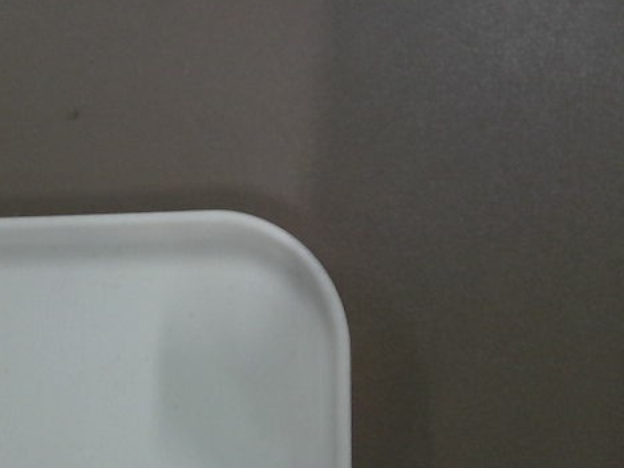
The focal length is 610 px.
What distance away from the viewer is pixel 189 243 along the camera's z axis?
16.7cm

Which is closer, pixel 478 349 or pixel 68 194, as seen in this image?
pixel 478 349

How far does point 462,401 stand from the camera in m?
0.153

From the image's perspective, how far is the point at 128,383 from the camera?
166 millimetres

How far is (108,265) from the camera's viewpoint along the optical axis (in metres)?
0.171

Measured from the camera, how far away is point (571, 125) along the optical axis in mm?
153

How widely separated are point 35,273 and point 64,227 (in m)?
0.017

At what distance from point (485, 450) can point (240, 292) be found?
0.241ft

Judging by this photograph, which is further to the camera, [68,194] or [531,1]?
[68,194]

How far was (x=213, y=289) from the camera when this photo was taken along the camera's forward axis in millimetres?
166

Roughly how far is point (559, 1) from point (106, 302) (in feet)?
0.468

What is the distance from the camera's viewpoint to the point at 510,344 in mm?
152

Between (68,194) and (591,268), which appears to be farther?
(68,194)

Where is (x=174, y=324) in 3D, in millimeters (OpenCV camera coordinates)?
(-38, 25, 166)

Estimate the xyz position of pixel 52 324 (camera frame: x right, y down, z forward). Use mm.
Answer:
(-74, 26, 171)

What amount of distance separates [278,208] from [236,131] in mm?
25

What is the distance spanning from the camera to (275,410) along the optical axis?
0.160 meters

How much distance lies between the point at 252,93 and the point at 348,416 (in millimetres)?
90

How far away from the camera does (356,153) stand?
16.3cm

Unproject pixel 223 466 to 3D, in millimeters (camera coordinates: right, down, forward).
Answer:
(-23, 62, 161)
